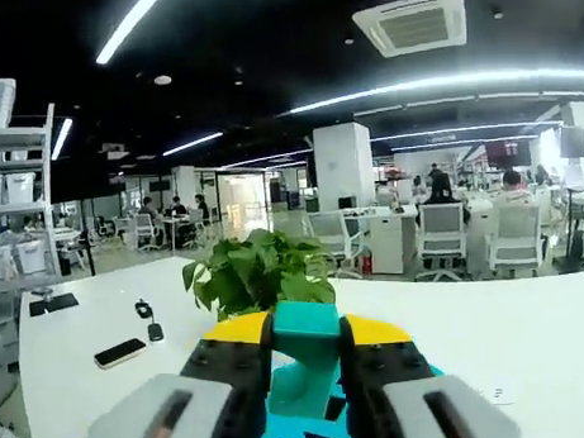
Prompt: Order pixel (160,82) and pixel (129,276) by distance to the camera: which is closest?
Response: pixel (129,276)

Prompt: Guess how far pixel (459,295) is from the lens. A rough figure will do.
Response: about 0.7 m

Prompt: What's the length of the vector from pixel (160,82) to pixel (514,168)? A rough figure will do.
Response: about 4.4 m

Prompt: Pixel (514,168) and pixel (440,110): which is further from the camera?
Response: pixel (440,110)

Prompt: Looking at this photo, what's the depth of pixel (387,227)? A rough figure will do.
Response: about 3.1 m

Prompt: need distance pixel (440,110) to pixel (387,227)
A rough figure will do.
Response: about 3.4 m

